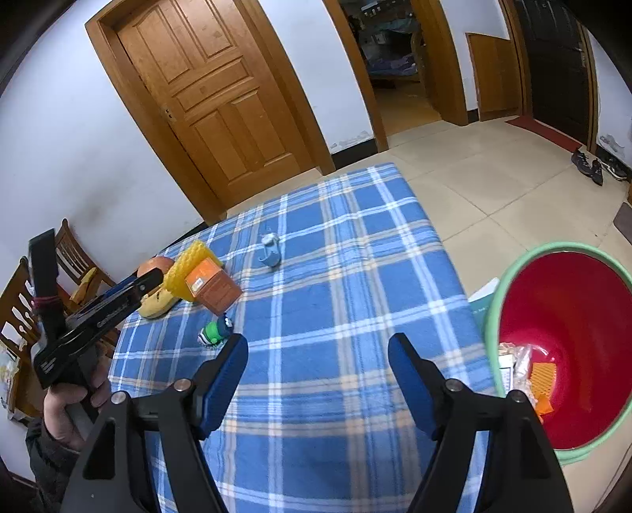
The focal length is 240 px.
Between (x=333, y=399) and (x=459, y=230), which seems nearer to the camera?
(x=333, y=399)

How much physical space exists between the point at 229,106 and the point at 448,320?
175.1 cm

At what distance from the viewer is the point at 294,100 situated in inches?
46.76

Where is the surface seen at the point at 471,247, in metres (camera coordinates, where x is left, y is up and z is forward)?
(-0.626, 0.110, 0.838)

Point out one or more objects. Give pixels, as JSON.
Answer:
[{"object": "apple", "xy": [156, 264]}, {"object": "bin", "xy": [569, 347]}]

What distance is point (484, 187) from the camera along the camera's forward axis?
39.60 inches

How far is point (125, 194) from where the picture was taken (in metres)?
1.200

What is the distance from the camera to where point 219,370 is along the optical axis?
3.28 inches

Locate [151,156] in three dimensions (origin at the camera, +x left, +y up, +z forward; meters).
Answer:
(1.030, 0.734, 1.123)

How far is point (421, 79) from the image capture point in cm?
212.4

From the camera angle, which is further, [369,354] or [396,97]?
[396,97]

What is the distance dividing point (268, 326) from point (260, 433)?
0.110 m

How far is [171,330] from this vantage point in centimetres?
29.6

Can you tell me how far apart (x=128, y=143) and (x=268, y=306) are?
5.193 ft

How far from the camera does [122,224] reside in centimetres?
132.5

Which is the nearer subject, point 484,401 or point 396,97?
point 484,401

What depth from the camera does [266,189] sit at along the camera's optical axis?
5.804 feet

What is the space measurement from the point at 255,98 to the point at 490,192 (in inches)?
60.96
